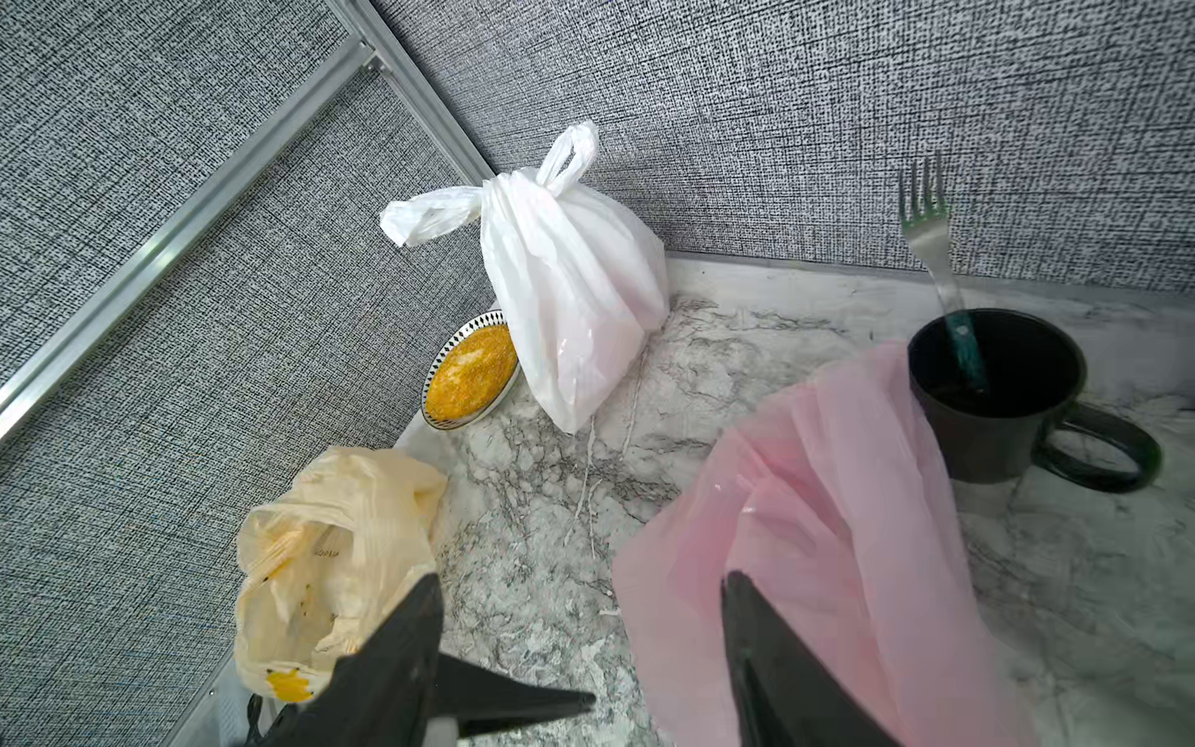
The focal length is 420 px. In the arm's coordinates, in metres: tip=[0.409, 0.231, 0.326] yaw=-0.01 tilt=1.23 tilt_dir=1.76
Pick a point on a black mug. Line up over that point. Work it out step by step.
Black mug: at (989, 446)
Spot straight below the gripper: (795, 709)
Offset right in the image ≈ 0.166 m
Offset up in the image ≈ 0.118 m
Image right, in the arm's axes = (cos(yaw), sin(yaw)) = (cos(-0.01), sin(-0.01)) = (1.000, -0.010)
Image up, in the arm's axes = (-sin(yaw), cos(yaw)) = (0.010, 1.000)
Move = offset right · image right + offset up · image up = 0.166 · (1.000, -0.010) + 0.118 · (0.010, 1.000) = (0.167, 0.116) m
Goal = tip + move = (0.409, 0.231) + (0.167, 0.116) = (0.576, 0.347) m
Distance to move = √(0.167² + 0.116²) = 0.203 m
Lined up before the move (within 0.02 m)? 0.203 ≥ 0.02, so no
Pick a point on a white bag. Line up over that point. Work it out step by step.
White bag: at (568, 279)
Spot straight below the gripper: (795, 709)
Offset right in the image ≈ -0.101 m
Offset up in the image ≈ 0.331 m
Image right, in the arm's axes = (cos(yaw), sin(yaw)) = (cos(-0.01), sin(-0.01)) = (1.000, -0.010)
Image up, in the arm's axes = (-sin(yaw), cos(yaw)) = (0.010, 1.000)
Move = offset right · image right + offset up · image up = -0.101 · (1.000, -0.010) + 0.331 · (0.010, 1.000) = (-0.098, 0.332) m
Goal = tip + move = (0.409, 0.231) + (-0.098, 0.332) = (0.311, 0.563) m
Distance to move = √((-0.098)² + 0.332²) = 0.346 m
Lined up before the move (within 0.02 m)? 0.346 ≥ 0.02, so no
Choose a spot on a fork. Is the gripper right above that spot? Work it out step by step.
Fork: at (928, 227)
Spot straight below the gripper: (795, 709)
Offset right in the image ≈ 0.175 m
Offset up in the image ≈ 0.221 m
Image right, in the arm's axes = (cos(yaw), sin(yaw)) = (cos(-0.01), sin(-0.01)) = (1.000, -0.010)
Image up, in the arm's axes = (-sin(yaw), cos(yaw)) = (0.010, 1.000)
Move = offset right · image right + offset up · image up = 0.175 · (1.000, -0.010) + 0.221 · (0.010, 1.000) = (0.177, 0.219) m
Goal = tip + move = (0.409, 0.231) + (0.177, 0.219) = (0.586, 0.450) m
Distance to move = √(0.177² + 0.219²) = 0.282 m
Lined up (within 0.02 m)? 0.282 ≥ 0.02, so no
